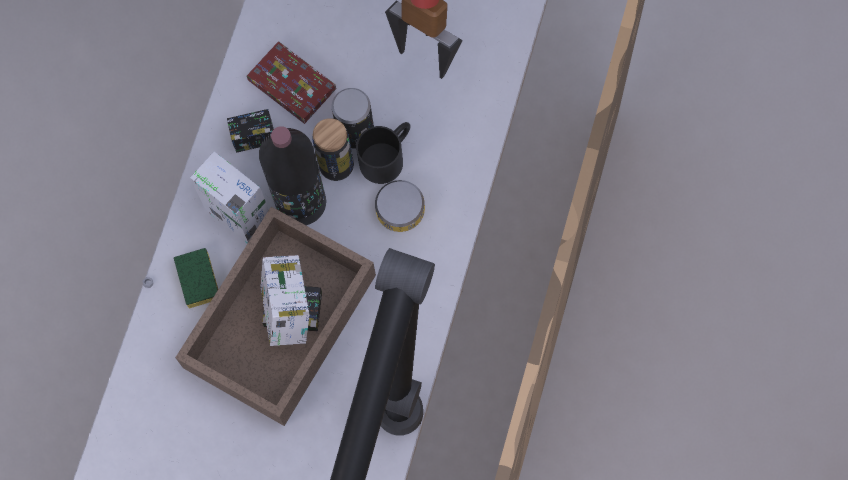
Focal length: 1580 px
The distance from the camera to the can seen at (353, 112) comes out to 8.7 feet.
The box seen at (284, 300) lies at roughly 8.4 feet from the camera.
A string stretched from point (263, 379) to the jar seen at (333, 149) would measure 1.3 feet.
Seen from the camera, point (263, 379) lies at a depth of 8.6 feet.
